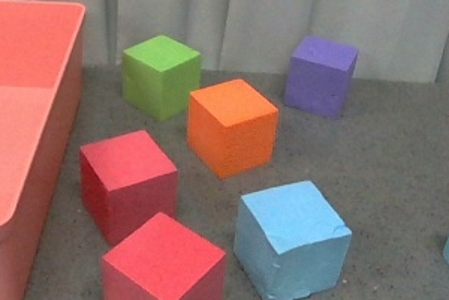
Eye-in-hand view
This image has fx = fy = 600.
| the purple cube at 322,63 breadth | 6cm |
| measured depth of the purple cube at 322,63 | 63cm |
